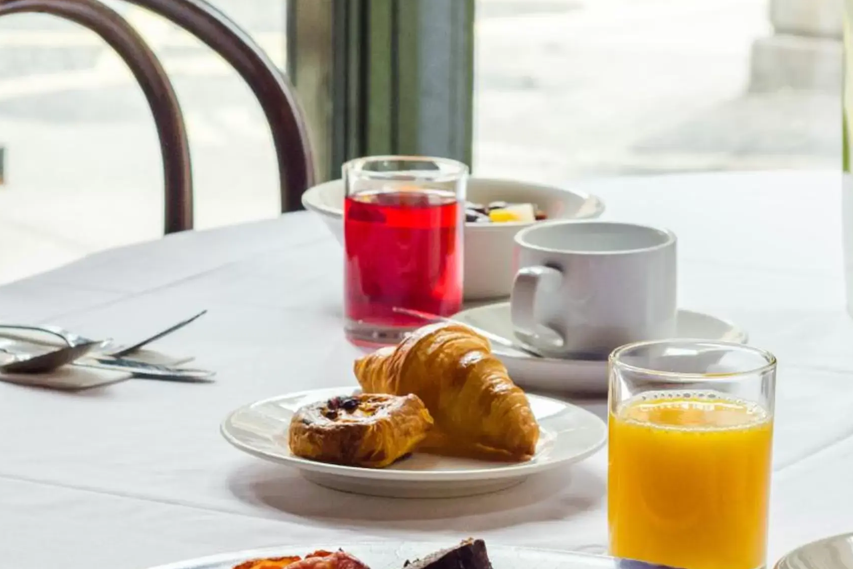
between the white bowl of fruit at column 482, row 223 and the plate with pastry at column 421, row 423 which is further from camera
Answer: the white bowl of fruit
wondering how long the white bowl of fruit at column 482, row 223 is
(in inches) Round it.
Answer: 6 in
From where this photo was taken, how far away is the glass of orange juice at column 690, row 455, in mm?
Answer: 1104 mm
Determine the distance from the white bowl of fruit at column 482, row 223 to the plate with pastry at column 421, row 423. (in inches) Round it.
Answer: 13 in
